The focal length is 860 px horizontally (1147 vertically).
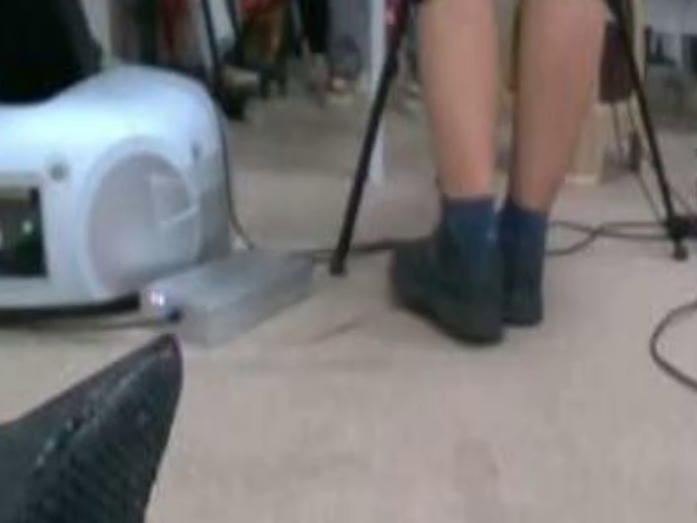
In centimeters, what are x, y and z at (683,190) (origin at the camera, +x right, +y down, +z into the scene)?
(70.4, -11.4, 171.2)

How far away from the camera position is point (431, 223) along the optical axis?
147.1 cm

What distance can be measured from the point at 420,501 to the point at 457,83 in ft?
1.49

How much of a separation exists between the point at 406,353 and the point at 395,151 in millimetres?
925

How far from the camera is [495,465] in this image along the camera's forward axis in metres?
0.84

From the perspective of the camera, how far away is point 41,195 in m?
1.02

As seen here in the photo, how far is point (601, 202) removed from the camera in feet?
5.44

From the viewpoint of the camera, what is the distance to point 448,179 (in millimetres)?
1111

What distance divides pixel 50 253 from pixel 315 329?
0.31 meters

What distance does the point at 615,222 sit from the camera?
1546mm

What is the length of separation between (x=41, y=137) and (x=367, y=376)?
0.41 metres

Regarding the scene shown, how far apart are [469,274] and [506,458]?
270 mm

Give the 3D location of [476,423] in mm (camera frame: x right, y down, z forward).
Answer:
(142, 134, 915)

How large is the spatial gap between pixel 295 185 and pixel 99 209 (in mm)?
641

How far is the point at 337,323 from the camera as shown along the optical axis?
1.12 meters

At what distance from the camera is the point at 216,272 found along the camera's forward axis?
3.653ft

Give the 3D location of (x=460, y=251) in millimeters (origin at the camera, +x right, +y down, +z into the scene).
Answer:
(148, -8, 1092)

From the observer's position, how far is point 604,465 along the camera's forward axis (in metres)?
0.84
